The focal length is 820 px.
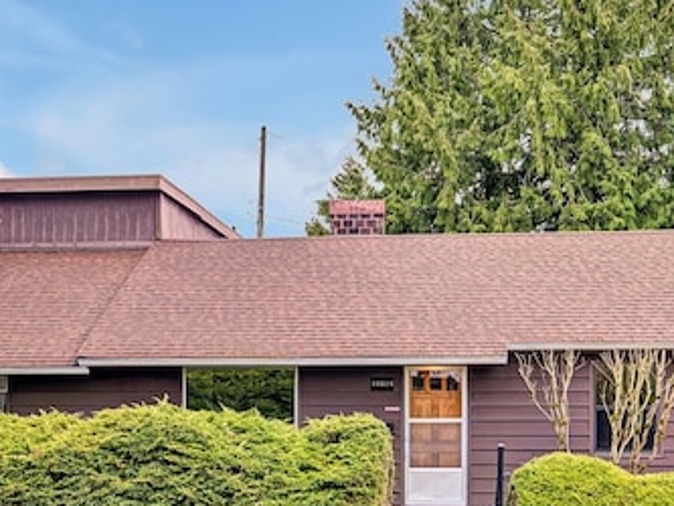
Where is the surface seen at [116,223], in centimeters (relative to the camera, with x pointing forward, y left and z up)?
(1397, 375, 49)

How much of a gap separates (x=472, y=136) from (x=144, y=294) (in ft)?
31.4

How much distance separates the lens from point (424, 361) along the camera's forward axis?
10.1 metres

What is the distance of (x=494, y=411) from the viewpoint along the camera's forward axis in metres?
10.3

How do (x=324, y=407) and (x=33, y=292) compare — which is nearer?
(x=324, y=407)

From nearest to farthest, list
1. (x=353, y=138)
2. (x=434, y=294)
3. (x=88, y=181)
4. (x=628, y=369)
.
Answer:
(x=628, y=369), (x=434, y=294), (x=88, y=181), (x=353, y=138)

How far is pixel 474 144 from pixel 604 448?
9.69 metres

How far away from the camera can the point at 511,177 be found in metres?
19.1

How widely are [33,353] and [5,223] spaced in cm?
412

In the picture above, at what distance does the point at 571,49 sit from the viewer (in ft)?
62.0

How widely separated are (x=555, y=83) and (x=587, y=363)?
32.0 ft

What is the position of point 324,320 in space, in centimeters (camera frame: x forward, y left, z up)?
(1102, 16, -92)

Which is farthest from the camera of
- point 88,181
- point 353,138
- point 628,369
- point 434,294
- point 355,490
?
point 353,138

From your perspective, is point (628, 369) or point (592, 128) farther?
point (592, 128)

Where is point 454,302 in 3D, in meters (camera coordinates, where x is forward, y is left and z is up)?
(11.33, -1.61, -0.69)

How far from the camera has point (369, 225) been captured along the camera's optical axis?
48.5 feet

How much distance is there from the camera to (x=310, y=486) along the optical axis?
6809 mm

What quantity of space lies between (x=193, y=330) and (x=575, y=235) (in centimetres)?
636

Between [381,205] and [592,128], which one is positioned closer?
[381,205]

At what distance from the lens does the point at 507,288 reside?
11674mm

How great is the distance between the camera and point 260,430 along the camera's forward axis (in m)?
7.29

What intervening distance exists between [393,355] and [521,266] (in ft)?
10.5

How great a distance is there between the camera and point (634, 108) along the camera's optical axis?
18618mm
